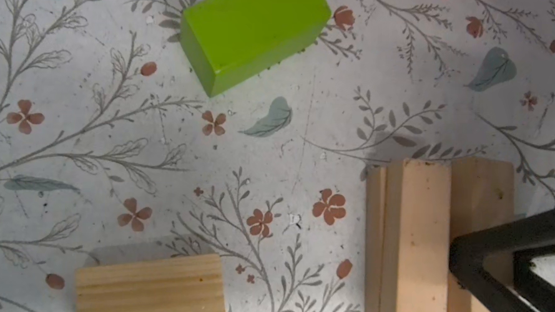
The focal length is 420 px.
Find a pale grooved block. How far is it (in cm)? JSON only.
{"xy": [151, 299], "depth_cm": 17.6}
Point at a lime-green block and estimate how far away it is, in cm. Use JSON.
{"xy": [255, 22], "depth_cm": 18.1}
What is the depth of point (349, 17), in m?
0.223
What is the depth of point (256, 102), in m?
0.209
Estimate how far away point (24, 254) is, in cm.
18.2
